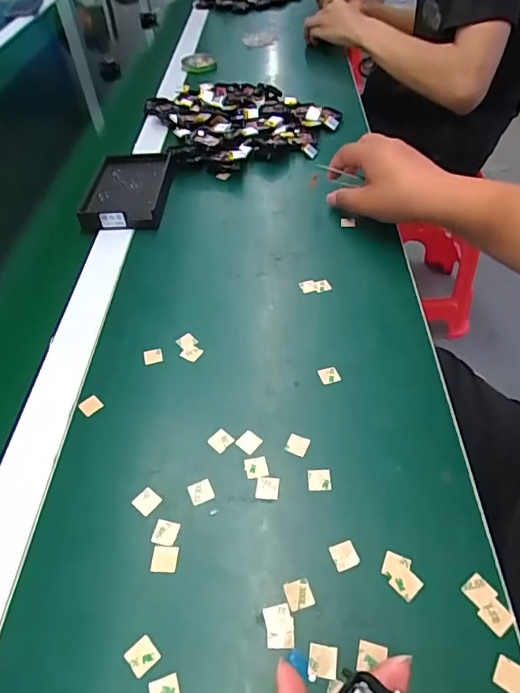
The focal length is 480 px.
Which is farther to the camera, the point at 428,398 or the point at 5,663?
the point at 428,398

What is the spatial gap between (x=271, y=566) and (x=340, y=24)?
92.9 cm

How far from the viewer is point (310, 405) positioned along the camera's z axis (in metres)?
0.377

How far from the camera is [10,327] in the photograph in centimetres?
138.0

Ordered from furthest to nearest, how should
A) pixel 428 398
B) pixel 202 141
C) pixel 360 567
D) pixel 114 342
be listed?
pixel 202 141 > pixel 114 342 > pixel 428 398 > pixel 360 567

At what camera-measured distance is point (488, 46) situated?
0.723 metres

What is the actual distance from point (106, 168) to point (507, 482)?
0.580m

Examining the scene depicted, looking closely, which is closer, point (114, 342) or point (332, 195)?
point (114, 342)

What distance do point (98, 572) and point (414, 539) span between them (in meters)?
0.202

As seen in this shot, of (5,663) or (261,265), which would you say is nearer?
(5,663)

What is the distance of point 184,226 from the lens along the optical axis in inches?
21.79

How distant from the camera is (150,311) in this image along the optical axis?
18.00 inches

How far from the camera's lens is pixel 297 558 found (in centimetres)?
30.0

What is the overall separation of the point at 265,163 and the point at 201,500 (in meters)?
0.466

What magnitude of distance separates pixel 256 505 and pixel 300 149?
1.630 feet

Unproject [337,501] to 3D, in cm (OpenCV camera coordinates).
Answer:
(5.3, 10.5, 32.5)

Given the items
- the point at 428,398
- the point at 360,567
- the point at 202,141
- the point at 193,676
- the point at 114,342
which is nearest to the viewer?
the point at 193,676

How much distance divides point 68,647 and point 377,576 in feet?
0.605

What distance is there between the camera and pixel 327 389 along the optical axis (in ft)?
1.274

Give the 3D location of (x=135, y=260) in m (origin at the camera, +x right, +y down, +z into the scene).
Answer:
(-0.135, -0.094, 0.518)

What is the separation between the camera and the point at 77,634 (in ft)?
0.908

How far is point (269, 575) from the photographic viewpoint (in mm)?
294

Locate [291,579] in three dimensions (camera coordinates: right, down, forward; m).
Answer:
(0.020, 0.143, 0.292)
